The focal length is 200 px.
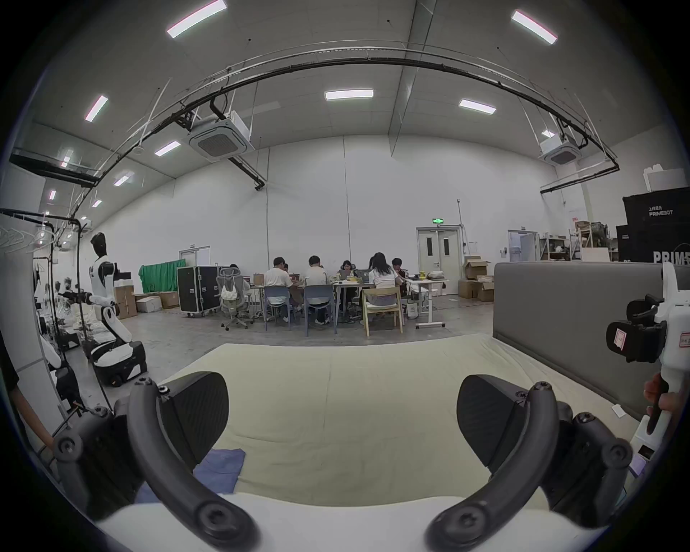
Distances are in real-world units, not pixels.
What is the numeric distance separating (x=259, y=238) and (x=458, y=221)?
262.44 inches

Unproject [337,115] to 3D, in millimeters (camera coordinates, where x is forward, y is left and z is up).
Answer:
(4873, 218, 4830)

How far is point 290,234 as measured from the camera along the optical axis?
247.69 inches

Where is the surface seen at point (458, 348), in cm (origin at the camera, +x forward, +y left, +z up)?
(110.2, -70.2, -44.7)

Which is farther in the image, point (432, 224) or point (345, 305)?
point (432, 224)

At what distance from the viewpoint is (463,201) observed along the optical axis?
5.94 metres

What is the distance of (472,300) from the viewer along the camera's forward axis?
5.09 m

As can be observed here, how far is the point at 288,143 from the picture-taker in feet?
20.03

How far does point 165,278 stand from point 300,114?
7.82 metres

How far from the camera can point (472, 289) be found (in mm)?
5415

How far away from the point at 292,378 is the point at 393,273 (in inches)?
97.98

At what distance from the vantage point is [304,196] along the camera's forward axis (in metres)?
6.20

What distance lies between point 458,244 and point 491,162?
3.79 metres

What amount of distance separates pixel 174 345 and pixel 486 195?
9.52m

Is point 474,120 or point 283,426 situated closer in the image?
point 283,426

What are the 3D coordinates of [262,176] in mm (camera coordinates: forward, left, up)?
(6233, 2879, 3514)

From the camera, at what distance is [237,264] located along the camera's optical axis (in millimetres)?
6431

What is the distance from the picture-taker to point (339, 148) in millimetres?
6043

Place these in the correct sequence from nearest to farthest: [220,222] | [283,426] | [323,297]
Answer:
[283,426] < [323,297] < [220,222]

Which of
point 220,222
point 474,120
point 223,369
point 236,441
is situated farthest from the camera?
point 220,222

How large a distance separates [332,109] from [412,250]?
493.2 cm

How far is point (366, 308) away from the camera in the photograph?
311.4 cm
